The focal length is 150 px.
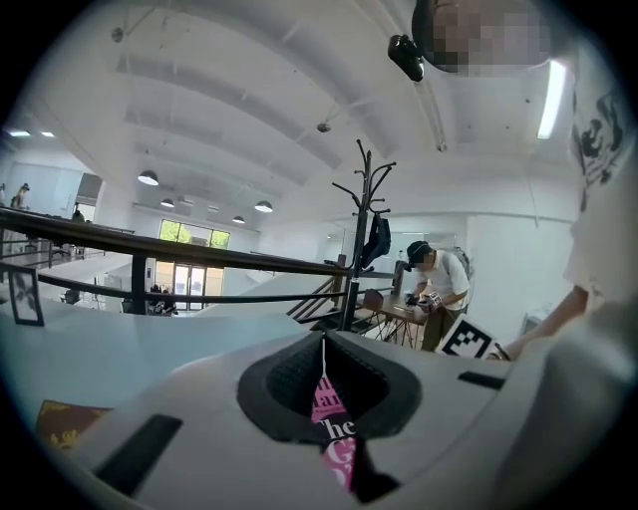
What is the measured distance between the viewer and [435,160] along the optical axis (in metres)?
2.142

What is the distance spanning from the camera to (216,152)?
3.129 meters

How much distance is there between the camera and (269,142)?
3053 mm

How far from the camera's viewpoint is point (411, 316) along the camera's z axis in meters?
1.014

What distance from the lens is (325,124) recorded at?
5.602 feet

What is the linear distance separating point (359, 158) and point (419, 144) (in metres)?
1.431

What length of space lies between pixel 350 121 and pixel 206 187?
529.9 cm

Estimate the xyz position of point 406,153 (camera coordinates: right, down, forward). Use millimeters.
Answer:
(1784, -2129, 2537)

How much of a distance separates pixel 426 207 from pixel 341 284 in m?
2.409

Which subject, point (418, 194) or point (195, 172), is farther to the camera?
point (195, 172)

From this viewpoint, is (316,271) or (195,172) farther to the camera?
(195,172)

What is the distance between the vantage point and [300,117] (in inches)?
90.39

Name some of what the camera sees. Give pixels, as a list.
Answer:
- pink book (334, 438)

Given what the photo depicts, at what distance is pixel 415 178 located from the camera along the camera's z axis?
2.415m

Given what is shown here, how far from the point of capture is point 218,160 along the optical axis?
346.2 cm

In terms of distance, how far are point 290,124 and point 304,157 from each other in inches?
41.34

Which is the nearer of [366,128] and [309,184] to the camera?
[366,128]

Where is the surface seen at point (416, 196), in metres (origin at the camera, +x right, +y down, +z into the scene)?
(1.758, -1.083, 2.396)
